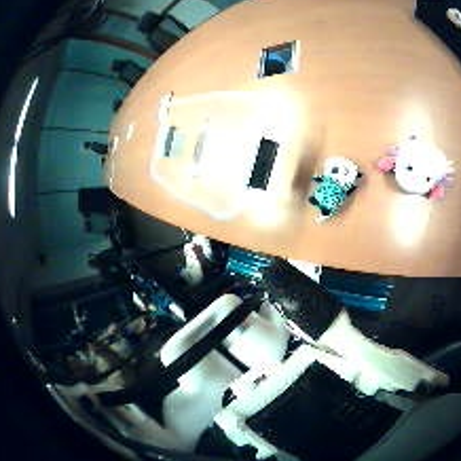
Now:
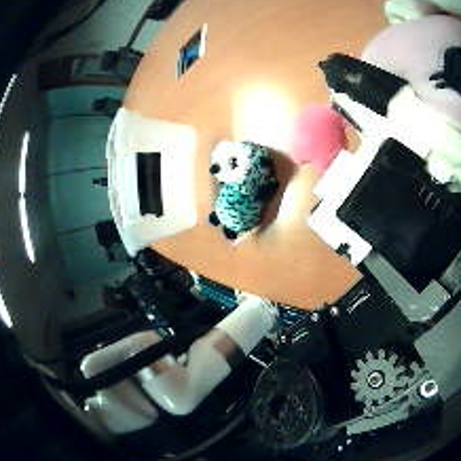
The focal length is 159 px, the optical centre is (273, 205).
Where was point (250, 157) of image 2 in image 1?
[356, 170]
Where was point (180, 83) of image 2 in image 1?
[264, 83]
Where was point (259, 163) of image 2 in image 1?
[356, 175]
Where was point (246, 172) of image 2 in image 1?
[353, 178]
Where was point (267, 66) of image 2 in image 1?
[359, 115]
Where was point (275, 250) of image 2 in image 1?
[341, 228]
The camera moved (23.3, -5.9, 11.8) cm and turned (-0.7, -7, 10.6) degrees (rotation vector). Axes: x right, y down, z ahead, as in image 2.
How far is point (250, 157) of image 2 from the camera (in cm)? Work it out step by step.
In image 1: (356, 170)
Lens distortion: too large to triangulate
Estimated depth ≈ 19.1 cm
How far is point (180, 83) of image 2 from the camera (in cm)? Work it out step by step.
In image 1: (264, 83)
Lens distortion: too large to triangulate
Estimated depth ≈ 35.3 cm
